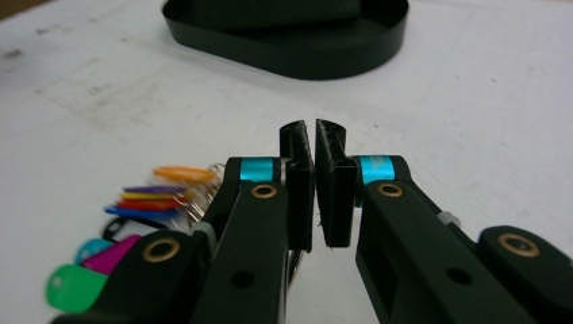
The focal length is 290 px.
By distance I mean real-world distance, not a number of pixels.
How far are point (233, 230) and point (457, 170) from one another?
16.3 centimetres

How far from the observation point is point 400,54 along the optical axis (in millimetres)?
270

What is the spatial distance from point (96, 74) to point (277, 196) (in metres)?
0.341

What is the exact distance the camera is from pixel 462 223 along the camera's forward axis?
0.155 metres

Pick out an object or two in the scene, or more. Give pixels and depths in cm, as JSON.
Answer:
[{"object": "tags", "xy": [147, 196], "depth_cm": 17.1}]

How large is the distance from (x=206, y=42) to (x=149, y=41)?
10.7cm

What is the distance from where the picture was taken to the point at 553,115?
198 mm

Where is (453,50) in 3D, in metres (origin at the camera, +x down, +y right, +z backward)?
(-0.101, 0.151, -0.264)

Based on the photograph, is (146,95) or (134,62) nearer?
(146,95)

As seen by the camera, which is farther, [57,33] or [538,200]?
[57,33]

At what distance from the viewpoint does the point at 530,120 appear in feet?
0.646

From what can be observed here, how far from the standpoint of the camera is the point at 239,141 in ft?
0.719

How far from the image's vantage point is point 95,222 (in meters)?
0.186

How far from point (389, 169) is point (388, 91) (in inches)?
6.54

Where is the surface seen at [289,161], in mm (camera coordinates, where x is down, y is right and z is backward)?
(0, 1, -92)

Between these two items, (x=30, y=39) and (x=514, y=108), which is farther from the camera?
(x=30, y=39)

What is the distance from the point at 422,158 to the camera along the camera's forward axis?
187 millimetres

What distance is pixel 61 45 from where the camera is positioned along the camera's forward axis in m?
0.395
